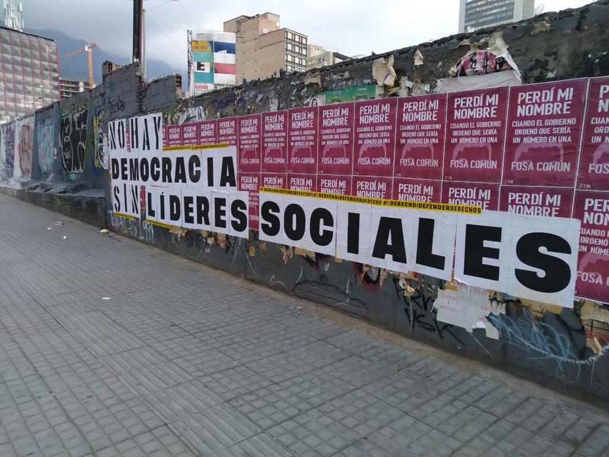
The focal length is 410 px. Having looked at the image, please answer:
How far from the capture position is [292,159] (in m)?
5.97

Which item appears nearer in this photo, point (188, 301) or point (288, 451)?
point (288, 451)

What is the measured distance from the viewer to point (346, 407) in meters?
3.37

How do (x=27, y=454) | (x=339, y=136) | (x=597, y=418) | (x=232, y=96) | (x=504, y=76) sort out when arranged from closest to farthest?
(x=27, y=454), (x=597, y=418), (x=504, y=76), (x=339, y=136), (x=232, y=96)

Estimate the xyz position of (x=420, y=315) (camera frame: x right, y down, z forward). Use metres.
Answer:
(1.29, 0.96, 4.60)

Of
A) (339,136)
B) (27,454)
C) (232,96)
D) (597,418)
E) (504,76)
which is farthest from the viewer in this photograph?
(232,96)

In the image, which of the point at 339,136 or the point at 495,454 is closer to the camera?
the point at 495,454

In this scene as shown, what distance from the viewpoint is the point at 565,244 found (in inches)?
140

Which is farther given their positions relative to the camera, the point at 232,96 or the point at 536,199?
the point at 232,96

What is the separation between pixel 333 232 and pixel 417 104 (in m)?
1.91

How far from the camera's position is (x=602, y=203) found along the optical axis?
332 cm

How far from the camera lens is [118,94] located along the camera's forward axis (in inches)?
424

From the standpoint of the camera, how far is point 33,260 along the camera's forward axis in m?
8.31

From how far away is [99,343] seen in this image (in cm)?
456

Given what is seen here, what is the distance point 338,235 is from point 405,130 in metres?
1.62

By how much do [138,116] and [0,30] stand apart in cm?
9431

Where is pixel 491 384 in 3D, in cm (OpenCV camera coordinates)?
(170, 142, 376)

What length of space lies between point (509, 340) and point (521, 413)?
765 mm

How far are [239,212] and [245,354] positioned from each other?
10.5 feet

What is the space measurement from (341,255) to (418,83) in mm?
2276

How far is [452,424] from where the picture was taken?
10.4ft

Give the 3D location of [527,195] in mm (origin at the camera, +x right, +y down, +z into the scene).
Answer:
(2023, -299, 3738)

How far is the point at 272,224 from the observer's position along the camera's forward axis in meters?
6.42
